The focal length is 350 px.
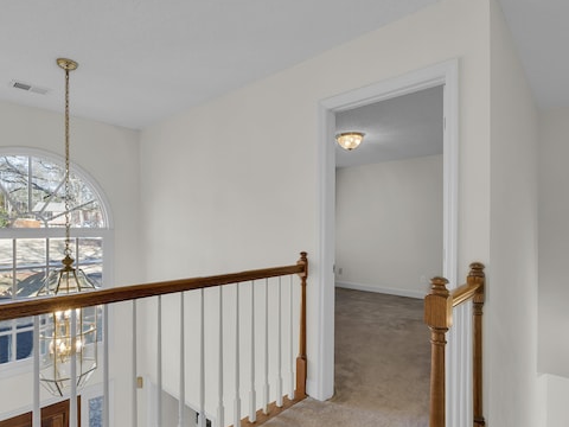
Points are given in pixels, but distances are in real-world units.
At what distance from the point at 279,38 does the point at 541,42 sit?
1768mm

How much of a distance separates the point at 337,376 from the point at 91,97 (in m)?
3.34

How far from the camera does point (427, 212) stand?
562 centimetres

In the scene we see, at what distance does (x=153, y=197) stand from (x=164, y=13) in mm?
2476

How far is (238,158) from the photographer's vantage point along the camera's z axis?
10.1 feet

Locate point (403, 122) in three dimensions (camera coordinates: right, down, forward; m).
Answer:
(1.30, -0.99, 3.95)

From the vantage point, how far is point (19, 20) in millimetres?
2046

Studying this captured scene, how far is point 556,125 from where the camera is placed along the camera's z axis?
3929mm

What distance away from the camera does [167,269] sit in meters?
3.89

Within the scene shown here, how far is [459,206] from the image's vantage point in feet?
6.16

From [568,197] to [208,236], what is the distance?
3.77 meters

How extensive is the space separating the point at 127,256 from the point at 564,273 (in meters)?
4.94

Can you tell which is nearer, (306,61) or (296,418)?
(296,418)

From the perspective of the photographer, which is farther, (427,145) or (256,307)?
(427,145)

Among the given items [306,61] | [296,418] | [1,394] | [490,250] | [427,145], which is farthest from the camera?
[427,145]

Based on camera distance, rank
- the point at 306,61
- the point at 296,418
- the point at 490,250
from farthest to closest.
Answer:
the point at 306,61, the point at 296,418, the point at 490,250

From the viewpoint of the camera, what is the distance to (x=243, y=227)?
9.93 ft

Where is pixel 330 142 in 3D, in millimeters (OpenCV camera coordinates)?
(317, -496, 2523)

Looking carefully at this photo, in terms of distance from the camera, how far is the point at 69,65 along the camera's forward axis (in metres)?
2.60

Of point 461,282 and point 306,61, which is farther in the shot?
point 306,61

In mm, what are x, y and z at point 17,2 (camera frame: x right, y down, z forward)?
(-1482, -1162, 1899)

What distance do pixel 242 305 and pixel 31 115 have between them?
294 cm

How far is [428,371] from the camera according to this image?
2.81 meters
